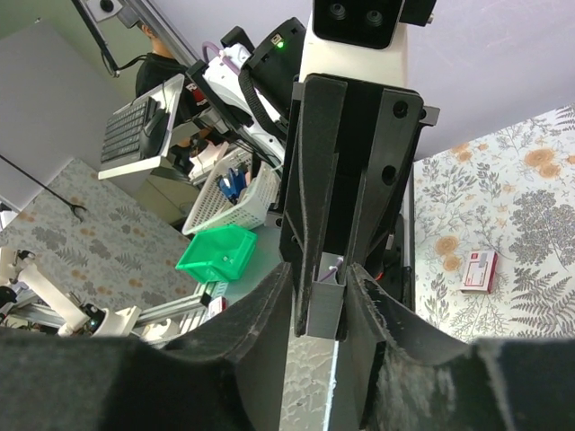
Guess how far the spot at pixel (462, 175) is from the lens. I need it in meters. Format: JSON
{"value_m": 0.704}
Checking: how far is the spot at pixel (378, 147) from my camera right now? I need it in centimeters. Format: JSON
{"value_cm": 18.8}
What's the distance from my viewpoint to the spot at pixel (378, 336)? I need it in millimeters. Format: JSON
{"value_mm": 75}
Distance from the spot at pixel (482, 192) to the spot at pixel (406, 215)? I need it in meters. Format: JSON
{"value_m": 0.142}
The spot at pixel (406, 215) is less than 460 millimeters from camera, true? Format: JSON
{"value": false}
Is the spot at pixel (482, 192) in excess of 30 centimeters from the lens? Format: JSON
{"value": true}
